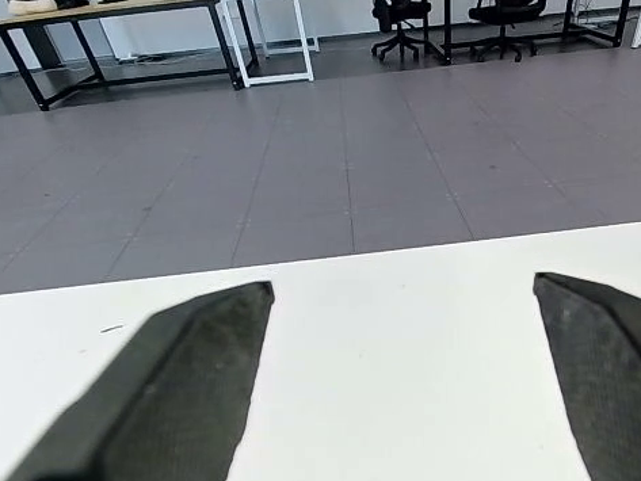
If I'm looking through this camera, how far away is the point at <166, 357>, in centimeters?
6.5 centimeters
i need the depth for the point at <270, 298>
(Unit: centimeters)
10.4 centimeters
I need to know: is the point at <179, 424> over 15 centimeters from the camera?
no
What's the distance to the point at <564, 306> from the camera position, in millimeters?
73 millimeters
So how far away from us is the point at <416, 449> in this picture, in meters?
0.250 meters
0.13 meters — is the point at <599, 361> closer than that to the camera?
yes
